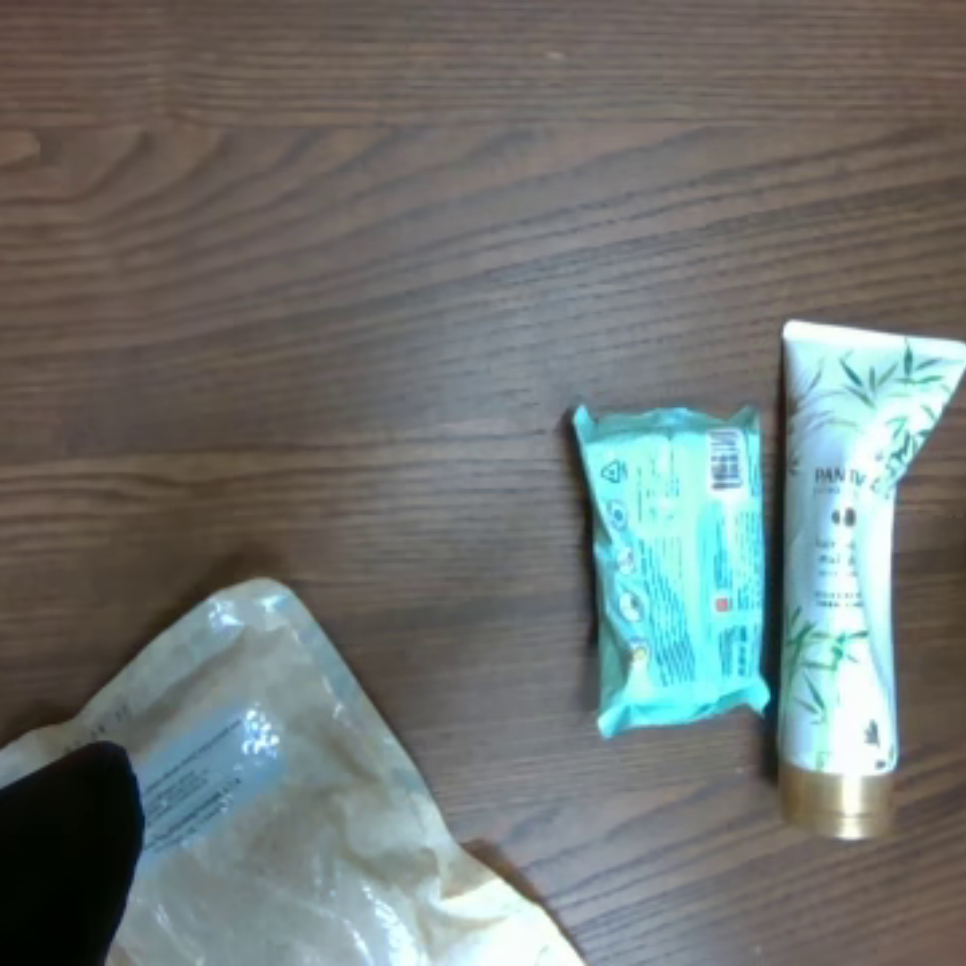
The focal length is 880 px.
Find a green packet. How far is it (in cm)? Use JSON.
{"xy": [669, 457], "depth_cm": 34.6}
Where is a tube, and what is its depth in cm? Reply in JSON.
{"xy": [873, 379], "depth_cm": 35.9}
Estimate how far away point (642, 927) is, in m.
0.378
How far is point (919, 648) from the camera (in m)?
0.401
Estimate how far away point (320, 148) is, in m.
0.340
